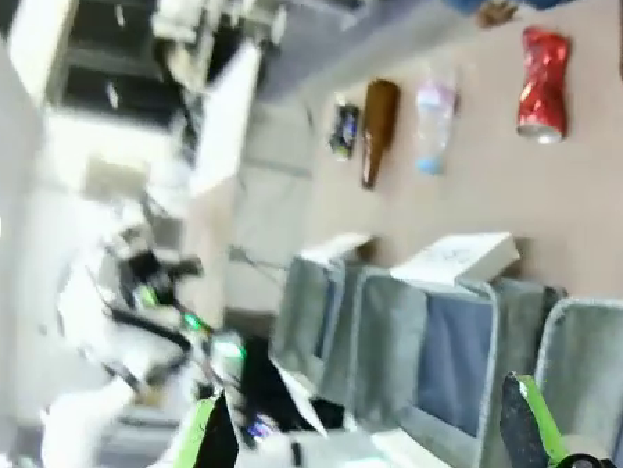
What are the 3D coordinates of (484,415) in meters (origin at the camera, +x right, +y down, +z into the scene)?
(0.160, 0.167, 0.429)

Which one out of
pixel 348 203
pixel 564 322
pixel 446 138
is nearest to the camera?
pixel 564 322

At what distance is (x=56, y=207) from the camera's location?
4.652 meters

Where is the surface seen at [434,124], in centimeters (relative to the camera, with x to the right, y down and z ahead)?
(17.9, -16.4, 72.1)

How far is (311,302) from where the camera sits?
102.2 cm

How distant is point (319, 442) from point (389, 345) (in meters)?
0.374

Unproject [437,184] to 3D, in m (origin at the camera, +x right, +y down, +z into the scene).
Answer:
(0.183, -0.075, 0.723)

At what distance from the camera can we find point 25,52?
408.2 centimetres

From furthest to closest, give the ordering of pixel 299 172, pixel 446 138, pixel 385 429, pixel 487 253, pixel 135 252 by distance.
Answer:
pixel 299 172
pixel 135 252
pixel 446 138
pixel 385 429
pixel 487 253

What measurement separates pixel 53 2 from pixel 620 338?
16.318 ft

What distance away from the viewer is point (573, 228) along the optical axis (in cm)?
48.1

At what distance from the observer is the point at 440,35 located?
2.353 meters

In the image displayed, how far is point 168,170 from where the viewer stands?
5.147 meters

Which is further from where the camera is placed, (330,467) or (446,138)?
(330,467)

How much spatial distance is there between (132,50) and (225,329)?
3.709m

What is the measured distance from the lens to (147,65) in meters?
4.729

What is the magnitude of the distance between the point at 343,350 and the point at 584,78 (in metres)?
0.508

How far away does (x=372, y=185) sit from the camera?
2.838ft

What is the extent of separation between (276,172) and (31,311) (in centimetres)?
314.6

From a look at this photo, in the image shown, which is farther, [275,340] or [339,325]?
[275,340]

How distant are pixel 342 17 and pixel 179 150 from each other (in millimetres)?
2267

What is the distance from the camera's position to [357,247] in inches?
36.45

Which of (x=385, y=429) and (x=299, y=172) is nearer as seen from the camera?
(x=385, y=429)
